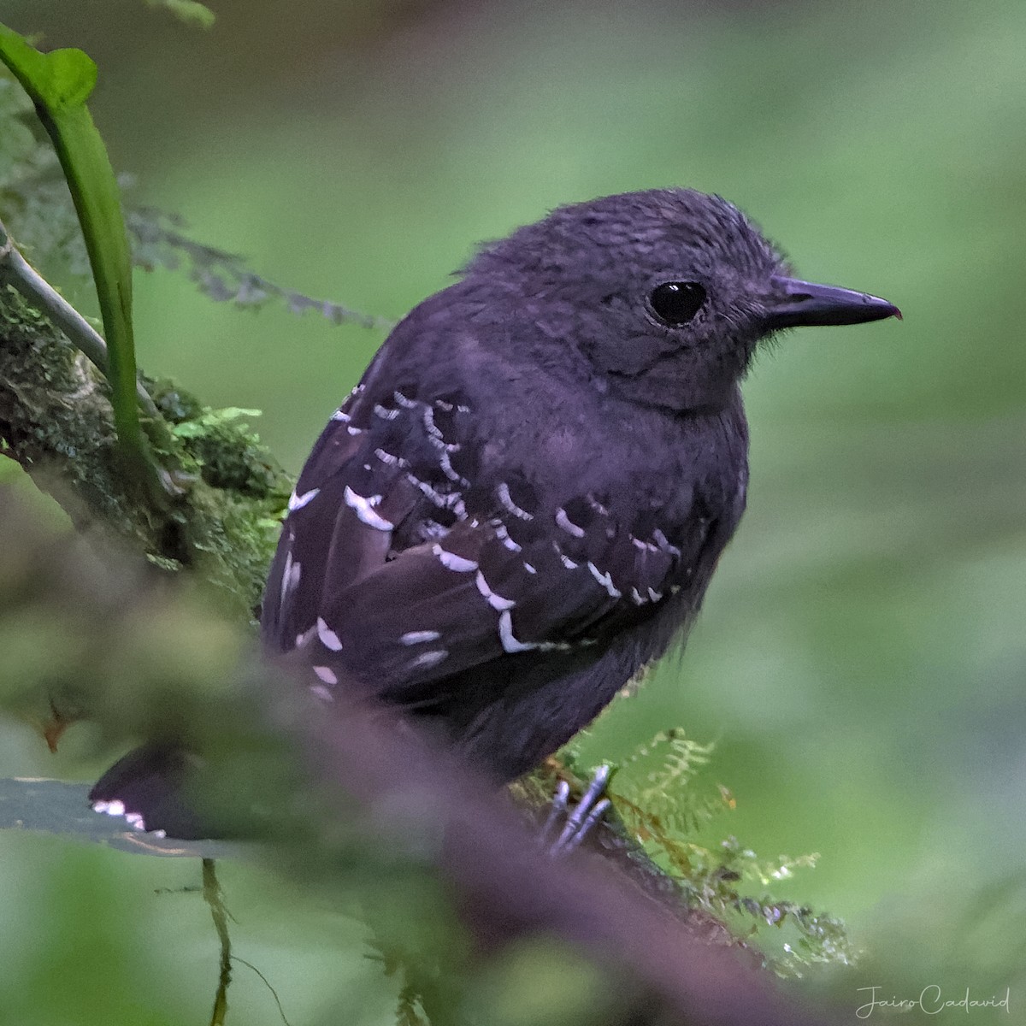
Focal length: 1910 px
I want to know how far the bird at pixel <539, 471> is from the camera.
9.7 in

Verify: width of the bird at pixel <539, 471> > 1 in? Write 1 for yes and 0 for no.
1

